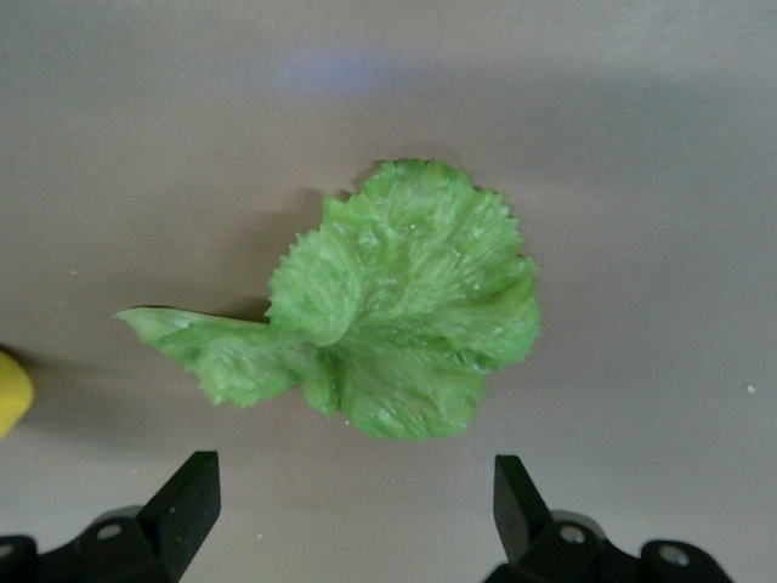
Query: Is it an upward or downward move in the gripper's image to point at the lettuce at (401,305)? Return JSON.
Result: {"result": "up"}
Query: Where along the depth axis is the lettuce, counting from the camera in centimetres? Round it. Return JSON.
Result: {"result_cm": 19}
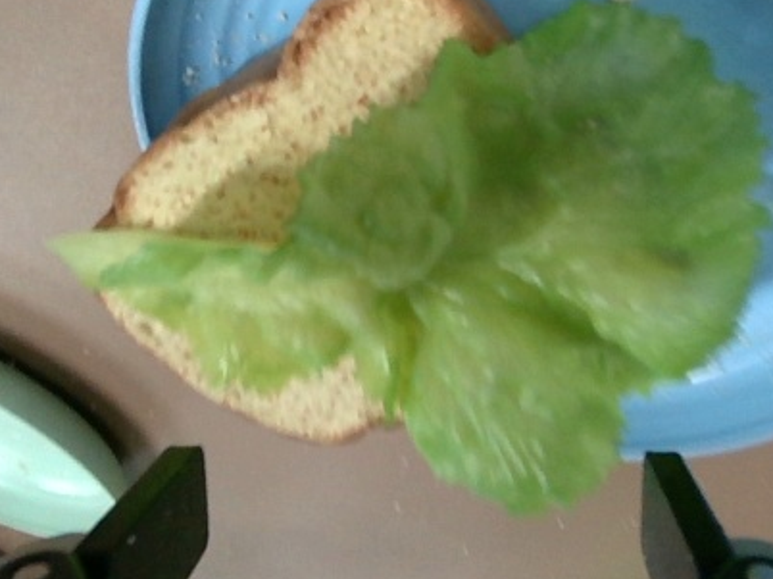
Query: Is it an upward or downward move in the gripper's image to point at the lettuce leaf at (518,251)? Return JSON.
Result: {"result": "up"}
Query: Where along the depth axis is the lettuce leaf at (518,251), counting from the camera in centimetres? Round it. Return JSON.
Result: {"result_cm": 17}
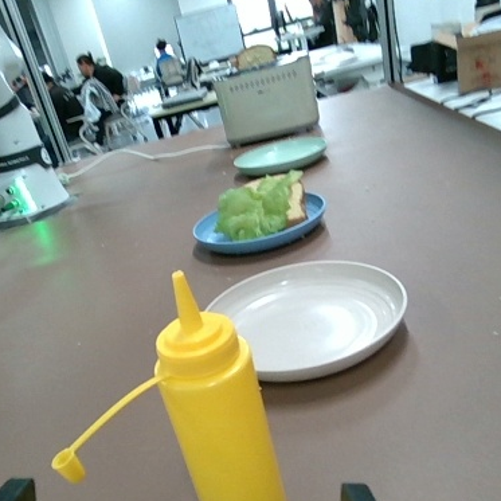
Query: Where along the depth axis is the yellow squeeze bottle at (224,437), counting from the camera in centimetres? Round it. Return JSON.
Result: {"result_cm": 24}
